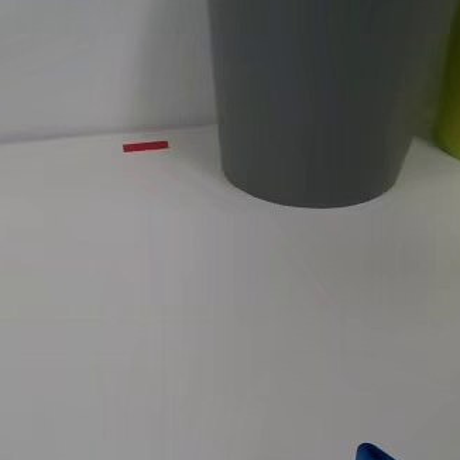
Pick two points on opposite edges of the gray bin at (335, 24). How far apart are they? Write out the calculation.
Real span ≈ 17.2 cm
Edge pixels: (209, 31), (449, 31)
Apparent span = 449 - 209 = 240 px
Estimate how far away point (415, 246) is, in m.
0.404
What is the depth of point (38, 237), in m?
0.438
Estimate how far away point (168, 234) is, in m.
0.429
